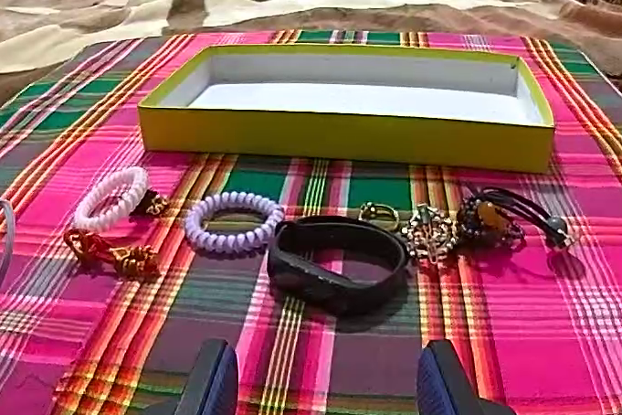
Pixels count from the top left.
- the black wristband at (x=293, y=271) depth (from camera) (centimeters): 25
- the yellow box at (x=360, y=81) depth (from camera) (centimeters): 49
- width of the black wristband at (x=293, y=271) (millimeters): 68
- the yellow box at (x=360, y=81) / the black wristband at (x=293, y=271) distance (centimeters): 28
